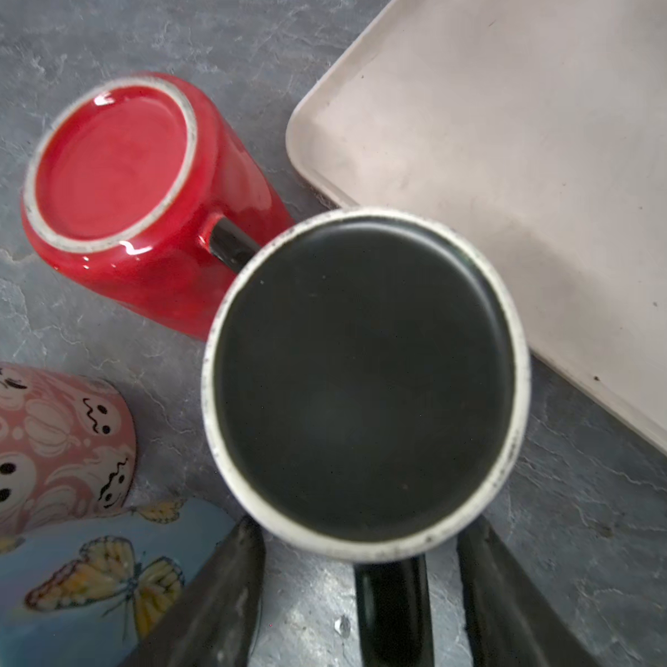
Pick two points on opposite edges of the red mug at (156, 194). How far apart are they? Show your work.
True size ≈ 7.8 cm
Opposite edges: (86, 287), (219, 113)
Apparent size = √((219 − 86)² + (287 − 113)²) = 219 px
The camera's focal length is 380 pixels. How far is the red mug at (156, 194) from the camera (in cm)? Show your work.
Distance from the camera = focal length × true size / apparent size = 380 × 7.8 / 219 = 13.5 cm
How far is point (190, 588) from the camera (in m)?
0.070
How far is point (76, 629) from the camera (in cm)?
9.1
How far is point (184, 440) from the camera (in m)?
0.194
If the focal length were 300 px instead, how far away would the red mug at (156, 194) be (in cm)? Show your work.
Distance from the camera = focal length × true size / apparent size = 300 × 7.8 / 219 = 10.7 cm
